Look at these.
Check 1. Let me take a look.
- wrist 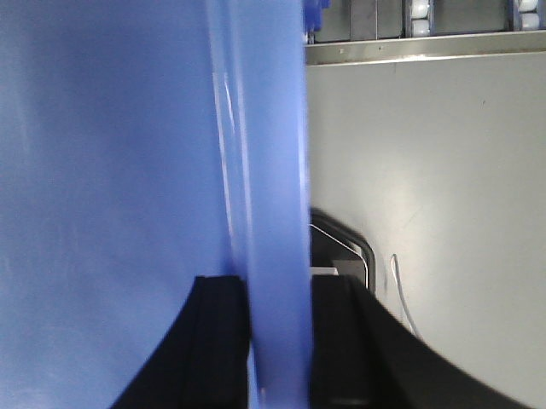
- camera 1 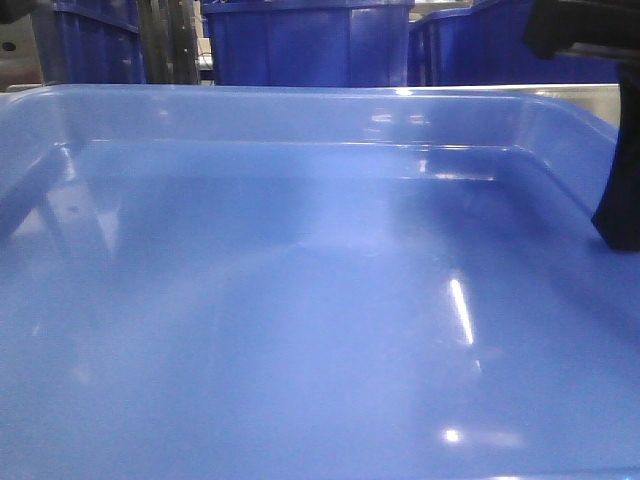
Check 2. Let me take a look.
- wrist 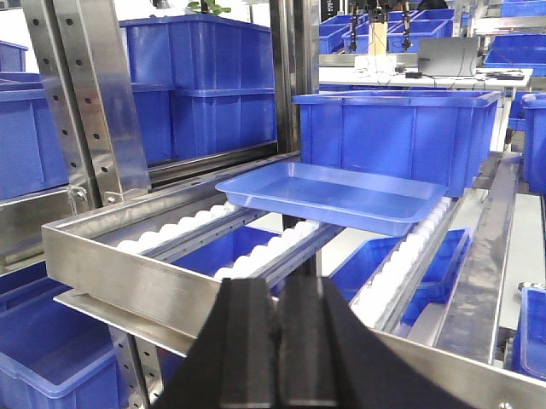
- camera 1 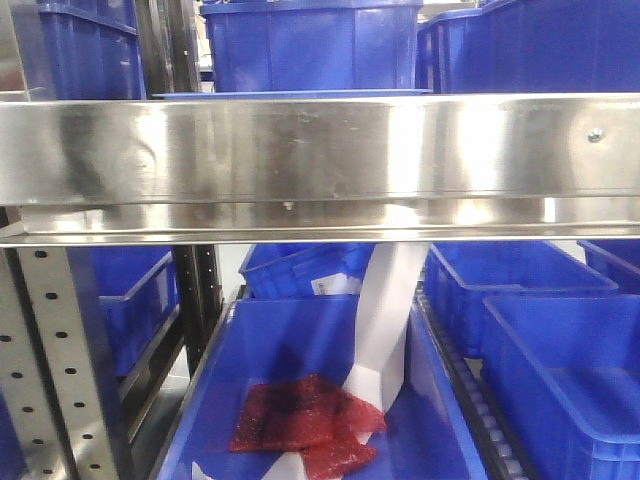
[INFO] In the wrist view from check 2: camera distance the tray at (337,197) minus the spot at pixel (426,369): 15.9 inches
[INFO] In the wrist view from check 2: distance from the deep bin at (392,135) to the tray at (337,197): 6.4 inches
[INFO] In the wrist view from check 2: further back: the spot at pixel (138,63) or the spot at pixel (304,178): the spot at pixel (138,63)
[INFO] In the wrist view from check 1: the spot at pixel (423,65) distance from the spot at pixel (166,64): 41.6 inches
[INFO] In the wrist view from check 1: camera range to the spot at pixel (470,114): 38.5 inches
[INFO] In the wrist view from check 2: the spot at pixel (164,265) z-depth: 16.4 inches
